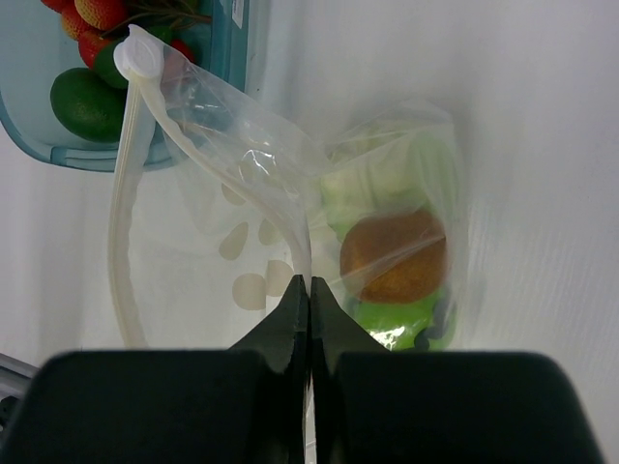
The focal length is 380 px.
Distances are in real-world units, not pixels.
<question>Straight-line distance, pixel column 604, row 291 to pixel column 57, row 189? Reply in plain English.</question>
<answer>Somewhere around 556 millimeters.</answer>
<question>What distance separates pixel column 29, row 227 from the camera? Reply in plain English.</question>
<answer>466 millimeters from the camera.</answer>
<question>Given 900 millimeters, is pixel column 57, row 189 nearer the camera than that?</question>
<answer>Yes.</answer>
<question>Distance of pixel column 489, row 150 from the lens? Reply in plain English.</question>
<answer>Maybe 297 millimeters.</answer>
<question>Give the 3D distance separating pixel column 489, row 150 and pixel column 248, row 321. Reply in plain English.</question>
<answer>Straight line: 267 millimeters.</answer>
